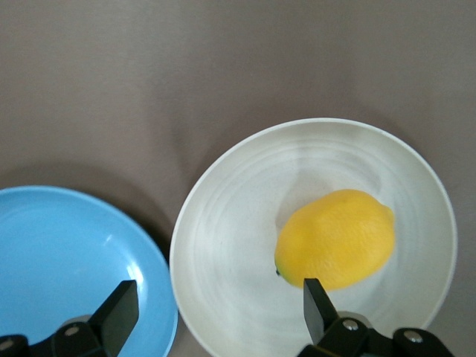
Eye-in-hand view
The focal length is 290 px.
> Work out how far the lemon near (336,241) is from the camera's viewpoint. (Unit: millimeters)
180 millimeters
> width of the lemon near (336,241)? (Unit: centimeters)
5.8 centimeters
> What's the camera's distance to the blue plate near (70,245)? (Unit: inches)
9.2 inches
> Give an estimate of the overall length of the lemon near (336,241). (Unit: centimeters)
8.9 centimeters
